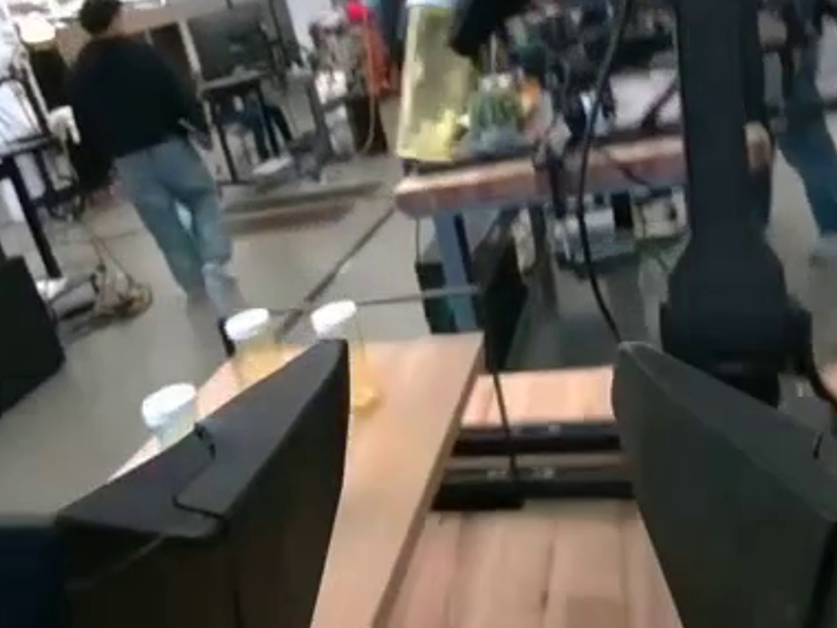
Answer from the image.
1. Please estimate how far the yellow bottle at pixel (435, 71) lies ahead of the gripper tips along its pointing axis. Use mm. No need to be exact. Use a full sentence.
The gripper's remaining advance to be level with the yellow bottle at pixel (435, 71) is 105 mm.
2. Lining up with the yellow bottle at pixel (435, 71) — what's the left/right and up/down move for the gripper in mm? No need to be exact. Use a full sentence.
In the wrist camera view, aligning the jaws with the yellow bottle at pixel (435, 71) takes a move of 9 mm to the left and 35 mm up.
